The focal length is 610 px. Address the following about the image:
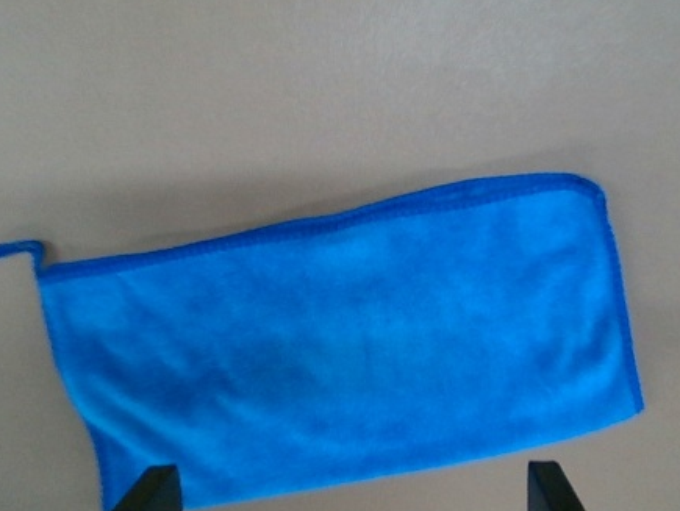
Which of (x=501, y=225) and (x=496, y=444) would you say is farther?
(x=496, y=444)

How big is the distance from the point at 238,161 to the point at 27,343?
0.14m

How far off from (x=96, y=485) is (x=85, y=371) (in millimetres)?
68

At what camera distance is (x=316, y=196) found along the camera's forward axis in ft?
0.97

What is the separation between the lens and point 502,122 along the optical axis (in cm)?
28.3

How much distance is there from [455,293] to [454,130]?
8.0 cm

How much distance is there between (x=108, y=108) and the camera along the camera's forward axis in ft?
0.96

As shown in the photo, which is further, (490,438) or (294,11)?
(490,438)

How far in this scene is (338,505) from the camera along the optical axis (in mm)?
332

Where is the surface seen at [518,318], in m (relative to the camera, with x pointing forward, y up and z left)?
(0.301, -0.032, -0.091)

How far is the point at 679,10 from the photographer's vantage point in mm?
266

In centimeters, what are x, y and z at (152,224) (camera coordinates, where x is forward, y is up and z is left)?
(30.5, 1.5, 9.1)

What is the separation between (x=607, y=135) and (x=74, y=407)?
0.30m

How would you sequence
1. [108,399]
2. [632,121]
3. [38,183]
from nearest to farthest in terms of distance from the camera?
[632,121] → [38,183] → [108,399]

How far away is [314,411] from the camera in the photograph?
1.053 ft

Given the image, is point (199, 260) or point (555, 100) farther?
point (199, 260)

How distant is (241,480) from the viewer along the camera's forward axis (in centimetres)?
33.3

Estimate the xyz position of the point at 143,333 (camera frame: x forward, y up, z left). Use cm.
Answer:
(31.7, -4.0, 10.0)

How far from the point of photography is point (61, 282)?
12.33 inches

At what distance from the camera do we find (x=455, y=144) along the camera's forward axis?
0.29 meters

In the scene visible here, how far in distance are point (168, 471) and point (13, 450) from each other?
0.754 feet

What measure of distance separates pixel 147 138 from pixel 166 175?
19 mm

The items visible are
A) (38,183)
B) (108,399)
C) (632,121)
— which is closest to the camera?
(632,121)
